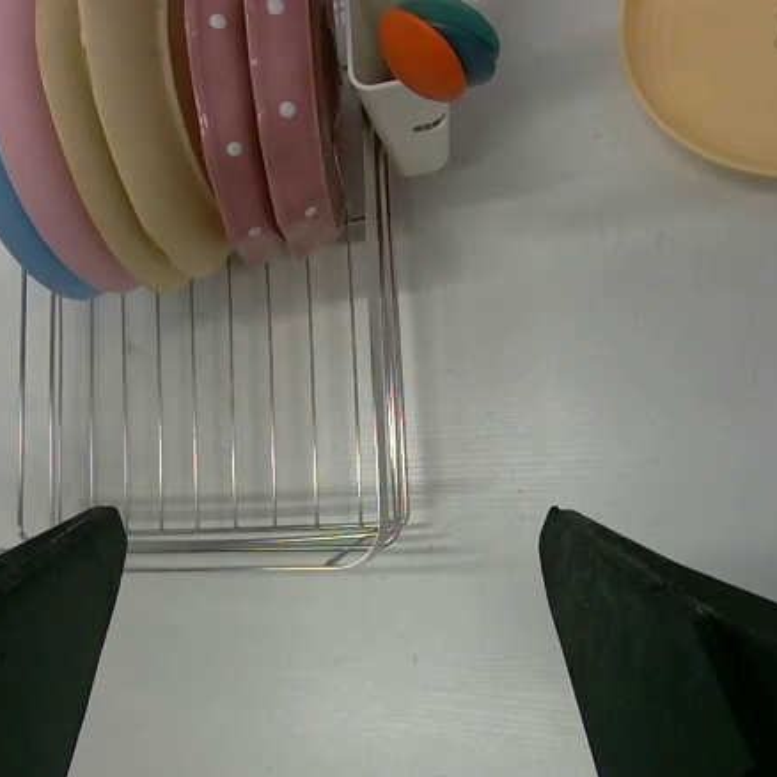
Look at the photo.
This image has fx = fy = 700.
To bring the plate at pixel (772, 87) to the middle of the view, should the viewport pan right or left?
right

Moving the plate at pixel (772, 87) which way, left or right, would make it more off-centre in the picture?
right

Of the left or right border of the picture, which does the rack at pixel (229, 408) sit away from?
right

